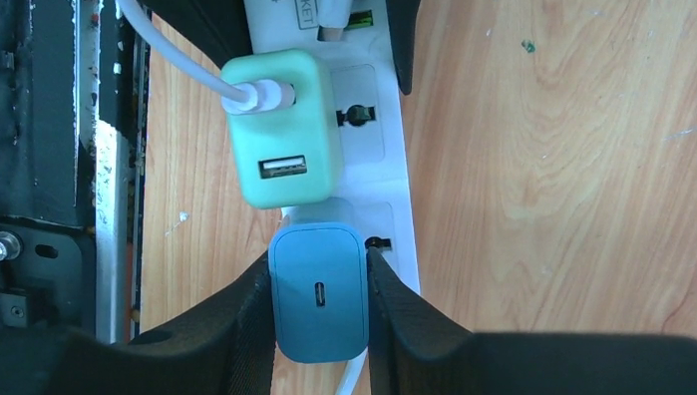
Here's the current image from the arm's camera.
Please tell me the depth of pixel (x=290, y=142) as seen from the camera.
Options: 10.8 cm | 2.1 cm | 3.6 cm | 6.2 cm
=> 10.8 cm
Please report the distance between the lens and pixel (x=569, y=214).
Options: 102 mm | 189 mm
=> 189 mm
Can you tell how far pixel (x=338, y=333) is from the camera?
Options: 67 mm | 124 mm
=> 124 mm
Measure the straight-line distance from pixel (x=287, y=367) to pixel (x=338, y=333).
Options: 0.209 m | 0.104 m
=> 0.104 m
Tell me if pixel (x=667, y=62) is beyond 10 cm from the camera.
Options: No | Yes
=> Yes
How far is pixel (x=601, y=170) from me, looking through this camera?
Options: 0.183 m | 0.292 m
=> 0.183 m
